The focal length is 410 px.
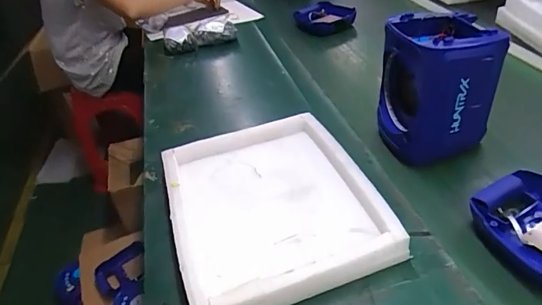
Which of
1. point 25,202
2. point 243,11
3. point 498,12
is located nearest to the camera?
point 498,12

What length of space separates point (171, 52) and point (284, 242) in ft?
2.699

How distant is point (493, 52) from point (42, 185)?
202.2cm

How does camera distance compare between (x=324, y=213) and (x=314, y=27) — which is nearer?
(x=324, y=213)

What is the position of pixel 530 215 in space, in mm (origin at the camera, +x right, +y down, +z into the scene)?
(379, 92, 572)

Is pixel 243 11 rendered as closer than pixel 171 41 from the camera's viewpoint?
No

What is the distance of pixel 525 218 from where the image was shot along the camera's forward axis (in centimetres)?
56.8

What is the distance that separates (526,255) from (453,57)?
0.962 feet

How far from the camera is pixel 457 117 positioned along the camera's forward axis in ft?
2.106

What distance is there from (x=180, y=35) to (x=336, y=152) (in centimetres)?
74.8

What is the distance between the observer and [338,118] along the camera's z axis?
834mm

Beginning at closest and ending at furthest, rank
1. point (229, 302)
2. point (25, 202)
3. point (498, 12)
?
point (229, 302) → point (498, 12) → point (25, 202)

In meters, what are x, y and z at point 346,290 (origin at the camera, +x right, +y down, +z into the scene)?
(0.098, 0.178, 0.524)

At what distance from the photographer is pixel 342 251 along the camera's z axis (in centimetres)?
52.7

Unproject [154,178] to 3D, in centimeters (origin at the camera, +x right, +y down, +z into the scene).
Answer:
(-20.4, 4.6, 75.1)

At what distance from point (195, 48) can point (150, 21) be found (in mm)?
257

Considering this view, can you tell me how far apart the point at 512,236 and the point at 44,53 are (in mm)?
1939

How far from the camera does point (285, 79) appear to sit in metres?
1.046

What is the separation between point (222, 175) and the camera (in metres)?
0.730

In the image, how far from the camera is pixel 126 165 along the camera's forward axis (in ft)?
5.379

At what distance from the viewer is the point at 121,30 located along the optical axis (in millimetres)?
1637

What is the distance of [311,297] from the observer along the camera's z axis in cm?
52.1

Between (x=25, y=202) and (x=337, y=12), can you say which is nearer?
(x=337, y=12)
